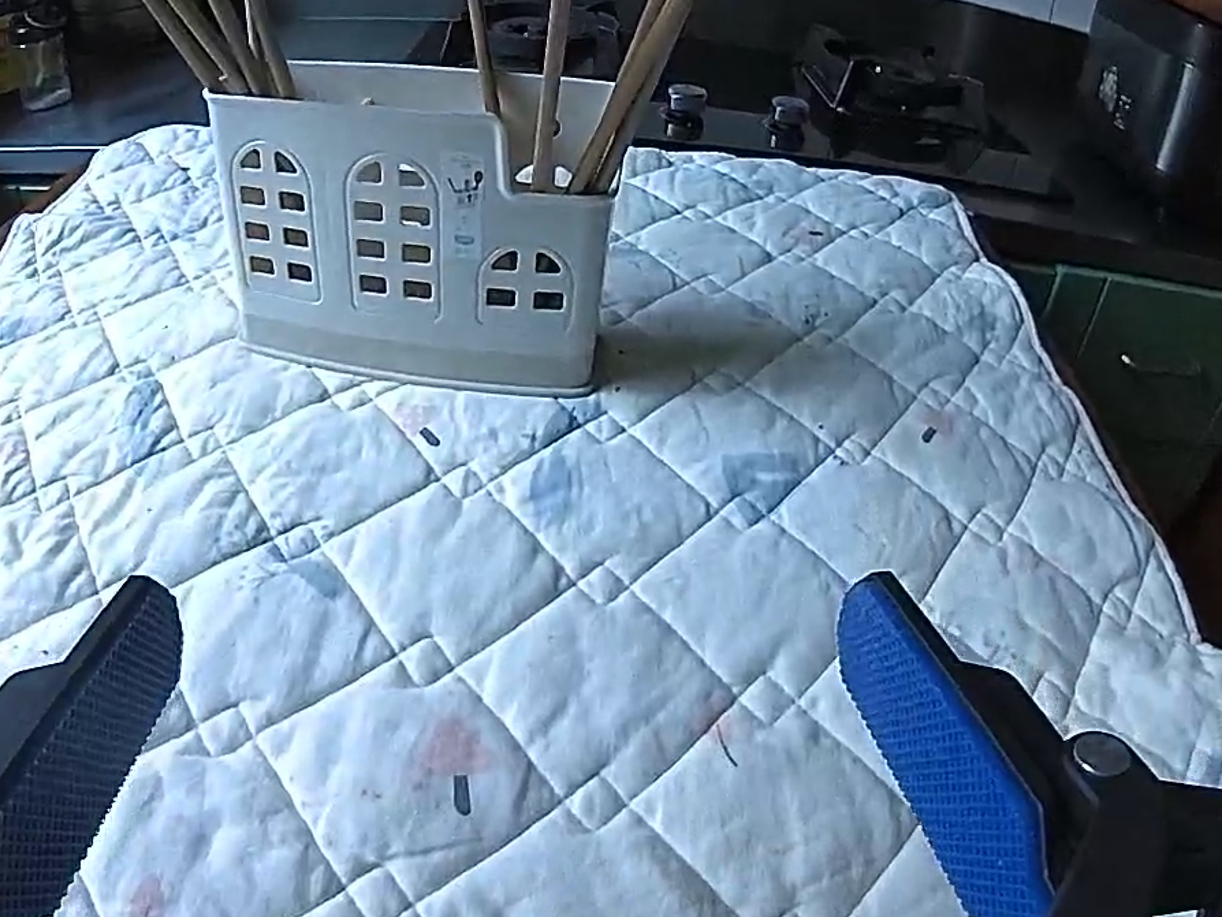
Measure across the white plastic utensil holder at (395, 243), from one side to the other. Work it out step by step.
True span ~ 15.9 cm
Opposite edges: (392, 379), (415, 66)
Span in the image = sqrt((415 - 392)**2 + (379 - 66)**2) = 314 px
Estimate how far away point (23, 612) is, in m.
0.293
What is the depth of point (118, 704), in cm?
8.7
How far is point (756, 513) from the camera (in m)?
0.358
